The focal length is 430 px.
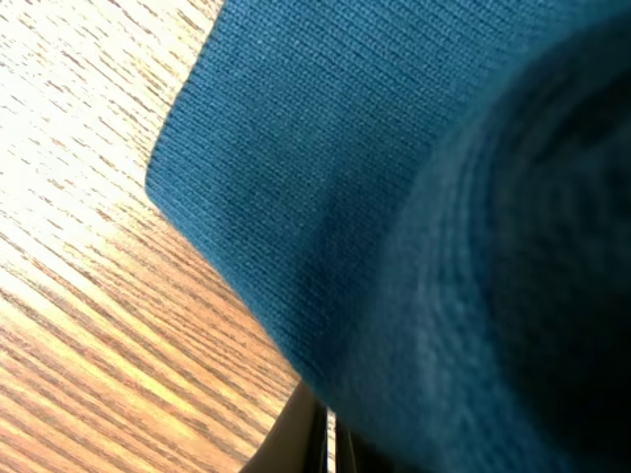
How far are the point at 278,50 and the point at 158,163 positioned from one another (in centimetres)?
2.9

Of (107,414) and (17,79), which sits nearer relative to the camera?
(17,79)

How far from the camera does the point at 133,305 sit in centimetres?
9.0

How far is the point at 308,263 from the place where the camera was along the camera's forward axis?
8.1 cm

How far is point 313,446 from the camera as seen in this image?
0.205 feet

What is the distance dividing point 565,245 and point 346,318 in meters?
0.04

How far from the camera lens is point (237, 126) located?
72 millimetres

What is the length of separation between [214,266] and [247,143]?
0.085 ft

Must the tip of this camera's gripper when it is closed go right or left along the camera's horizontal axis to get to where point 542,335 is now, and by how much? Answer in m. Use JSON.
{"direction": "right", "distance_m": 0.040}

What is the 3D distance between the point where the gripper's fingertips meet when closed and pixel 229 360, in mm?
23

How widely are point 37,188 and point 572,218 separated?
0.10 metres

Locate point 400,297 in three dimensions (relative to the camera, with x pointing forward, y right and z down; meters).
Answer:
(0.081, 0.016, 0.012)

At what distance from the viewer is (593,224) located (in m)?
0.07

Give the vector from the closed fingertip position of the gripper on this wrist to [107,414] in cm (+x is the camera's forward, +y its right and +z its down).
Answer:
(0.9, -5.3, 0.9)

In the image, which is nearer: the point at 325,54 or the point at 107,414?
the point at 325,54

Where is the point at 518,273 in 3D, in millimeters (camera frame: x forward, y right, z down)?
(76, 37, 7)

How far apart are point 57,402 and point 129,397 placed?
0.058 feet

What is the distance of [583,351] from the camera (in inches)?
3.13

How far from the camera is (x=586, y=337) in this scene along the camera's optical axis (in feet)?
0.26

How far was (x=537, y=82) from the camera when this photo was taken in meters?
0.07

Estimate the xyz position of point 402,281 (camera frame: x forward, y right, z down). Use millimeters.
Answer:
(79, 16, 8)

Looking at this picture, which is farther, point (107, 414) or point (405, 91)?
point (107, 414)

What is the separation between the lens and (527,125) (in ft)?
0.22

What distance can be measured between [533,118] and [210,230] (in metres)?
0.06

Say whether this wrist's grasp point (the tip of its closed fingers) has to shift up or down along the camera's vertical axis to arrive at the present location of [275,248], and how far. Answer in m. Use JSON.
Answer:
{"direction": "up", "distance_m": 0.032}
